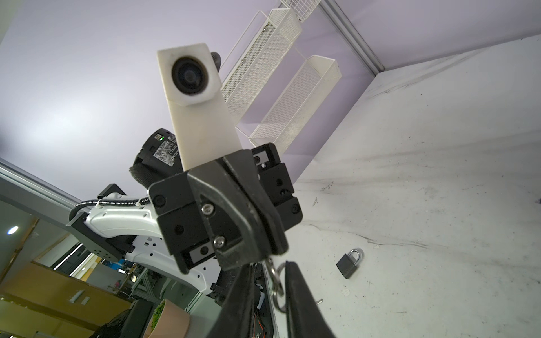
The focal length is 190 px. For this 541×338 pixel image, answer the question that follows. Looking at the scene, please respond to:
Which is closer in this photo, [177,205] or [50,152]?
[177,205]

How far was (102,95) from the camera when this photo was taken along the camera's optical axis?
1.887 feet

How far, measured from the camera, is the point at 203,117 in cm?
13.8

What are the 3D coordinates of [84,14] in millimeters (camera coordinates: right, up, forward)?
(-502, 384, 520)

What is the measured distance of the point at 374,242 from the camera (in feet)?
1.14

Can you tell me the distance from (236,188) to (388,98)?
2.026 feet

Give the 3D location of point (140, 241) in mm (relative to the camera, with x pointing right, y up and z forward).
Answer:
(-262, -151, 392)

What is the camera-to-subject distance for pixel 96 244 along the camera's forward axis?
0.34m

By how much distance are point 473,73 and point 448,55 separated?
0.525ft

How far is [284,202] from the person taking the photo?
0.15 metres

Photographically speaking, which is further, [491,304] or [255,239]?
[491,304]

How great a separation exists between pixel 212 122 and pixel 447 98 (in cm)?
49.6

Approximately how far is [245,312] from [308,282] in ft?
1.34

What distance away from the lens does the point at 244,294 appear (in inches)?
2.81

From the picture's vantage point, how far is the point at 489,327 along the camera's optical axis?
200mm

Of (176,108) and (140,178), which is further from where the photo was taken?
(140,178)

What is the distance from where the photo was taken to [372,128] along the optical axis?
1.752 ft
